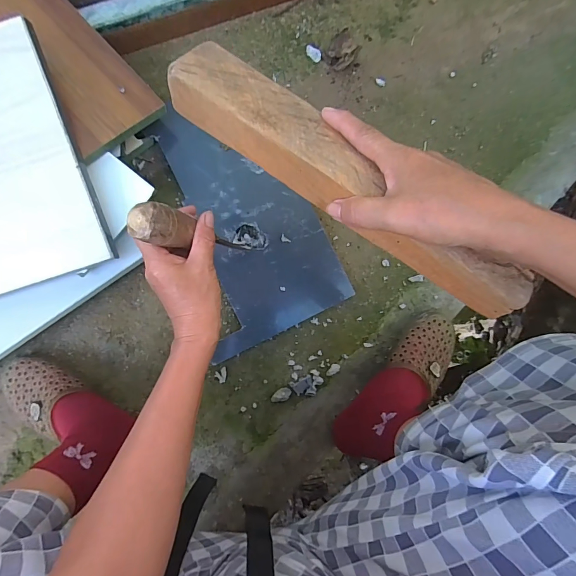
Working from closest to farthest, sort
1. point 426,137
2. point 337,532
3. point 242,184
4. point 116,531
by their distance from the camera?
point 116,531 → point 337,532 → point 242,184 → point 426,137

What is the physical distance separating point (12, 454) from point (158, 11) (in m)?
0.645

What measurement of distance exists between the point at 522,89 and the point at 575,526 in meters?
0.668

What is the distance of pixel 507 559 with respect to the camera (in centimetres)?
19.5

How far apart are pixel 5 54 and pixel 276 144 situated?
384 millimetres

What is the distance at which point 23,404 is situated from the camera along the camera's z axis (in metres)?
0.463

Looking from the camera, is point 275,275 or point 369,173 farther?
point 275,275

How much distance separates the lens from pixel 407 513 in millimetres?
270

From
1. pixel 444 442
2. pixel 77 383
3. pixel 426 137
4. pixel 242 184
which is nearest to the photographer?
pixel 444 442

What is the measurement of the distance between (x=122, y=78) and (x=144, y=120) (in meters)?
0.061

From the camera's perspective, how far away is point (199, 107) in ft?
0.958

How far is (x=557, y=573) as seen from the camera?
175 mm

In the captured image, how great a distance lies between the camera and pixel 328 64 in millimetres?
578

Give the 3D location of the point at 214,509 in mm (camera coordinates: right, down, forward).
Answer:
(-101, 306, 501)

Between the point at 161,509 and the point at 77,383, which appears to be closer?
the point at 161,509

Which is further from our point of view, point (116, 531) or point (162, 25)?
point (162, 25)

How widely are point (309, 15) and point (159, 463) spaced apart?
2.176ft

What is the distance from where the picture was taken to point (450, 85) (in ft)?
1.951

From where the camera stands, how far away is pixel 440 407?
343 millimetres

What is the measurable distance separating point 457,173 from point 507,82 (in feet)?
1.735

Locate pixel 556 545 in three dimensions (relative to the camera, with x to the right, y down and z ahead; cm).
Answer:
(13.1, 12.6, 17.8)

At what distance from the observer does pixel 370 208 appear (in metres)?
0.245

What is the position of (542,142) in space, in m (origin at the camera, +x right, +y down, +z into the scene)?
(0.416, -0.238, 0.594)
